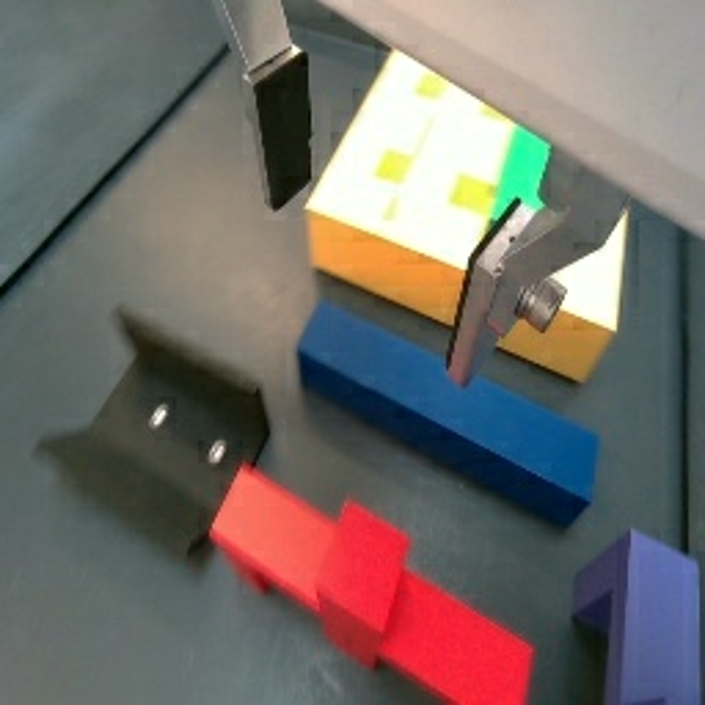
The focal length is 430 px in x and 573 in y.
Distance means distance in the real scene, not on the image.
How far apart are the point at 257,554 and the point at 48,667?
15.0cm

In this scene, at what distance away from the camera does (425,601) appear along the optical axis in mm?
199

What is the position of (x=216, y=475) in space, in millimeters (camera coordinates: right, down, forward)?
(-88, 63, 292)

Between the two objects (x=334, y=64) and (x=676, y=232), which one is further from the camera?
(x=334, y=64)

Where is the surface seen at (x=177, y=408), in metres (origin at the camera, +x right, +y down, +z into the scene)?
(-0.123, 0.031, 0.315)

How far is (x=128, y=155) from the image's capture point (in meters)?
0.456

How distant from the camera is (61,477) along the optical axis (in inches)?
11.76

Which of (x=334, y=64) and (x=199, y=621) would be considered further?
(x=334, y=64)

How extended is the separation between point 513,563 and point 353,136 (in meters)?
0.284

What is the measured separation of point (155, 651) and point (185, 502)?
0.065m

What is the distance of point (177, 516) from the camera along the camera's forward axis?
26.2 centimetres

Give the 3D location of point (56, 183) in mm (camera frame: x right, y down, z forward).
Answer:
(-275, -121, 406)

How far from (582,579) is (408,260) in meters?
0.194

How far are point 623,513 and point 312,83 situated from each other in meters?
0.458

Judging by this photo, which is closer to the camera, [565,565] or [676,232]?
[565,565]

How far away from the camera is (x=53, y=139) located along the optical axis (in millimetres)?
409

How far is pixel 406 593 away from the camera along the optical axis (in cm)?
20.1

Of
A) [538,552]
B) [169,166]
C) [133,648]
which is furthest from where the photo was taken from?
[169,166]

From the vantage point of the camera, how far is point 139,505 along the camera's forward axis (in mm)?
256

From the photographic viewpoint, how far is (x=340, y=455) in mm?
305

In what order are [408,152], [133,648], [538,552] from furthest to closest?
[408,152]
[538,552]
[133,648]

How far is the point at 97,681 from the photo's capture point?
24.4 centimetres

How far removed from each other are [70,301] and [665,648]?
441 millimetres
